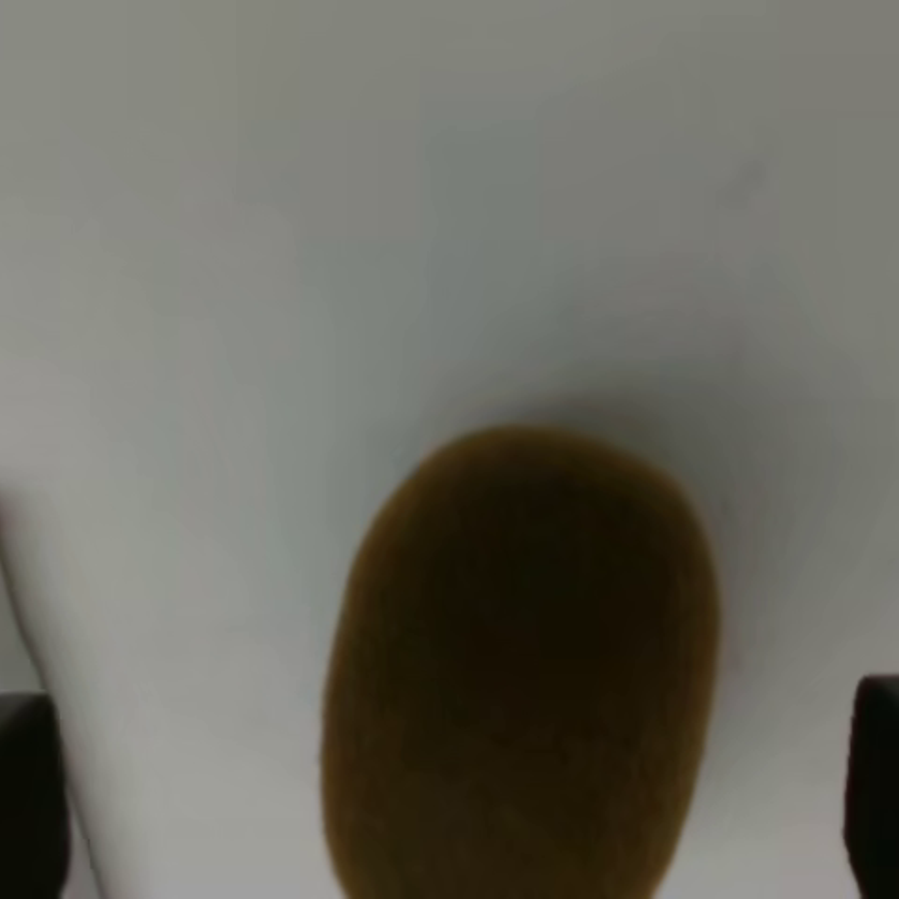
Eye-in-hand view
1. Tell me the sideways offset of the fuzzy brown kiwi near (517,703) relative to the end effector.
right by 1.4cm
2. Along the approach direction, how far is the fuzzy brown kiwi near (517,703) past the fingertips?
5.1cm
